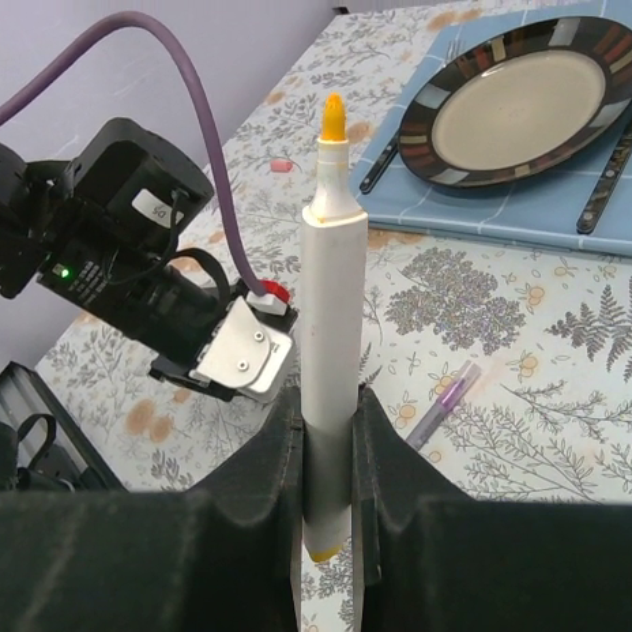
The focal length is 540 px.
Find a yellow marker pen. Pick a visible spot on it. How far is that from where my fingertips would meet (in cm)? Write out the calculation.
Where the fingertips would meet: at (331, 401), depth ≈ 14.9 cm
Yellow marker pen: at (334, 218), depth ≈ 9.5 cm
Forward = object depth - fingertip depth = 9.5 - 14.9 = -5.4 cm
Right of the fingertips ≈ 0.1 cm
Down from the fingertips ≈ -3.9 cm
Straight-line distance = √(forward² + right² + down²) = √((-5.4)² + 0.1² + (-3.9)²) = 6.7 cm
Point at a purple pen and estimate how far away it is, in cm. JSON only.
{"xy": [467, 375], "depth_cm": 38.5}
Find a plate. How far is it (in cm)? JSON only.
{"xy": [525, 98], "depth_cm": 50.4}
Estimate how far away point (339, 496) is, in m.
0.124
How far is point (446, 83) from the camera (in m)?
0.562
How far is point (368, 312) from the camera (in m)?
0.474
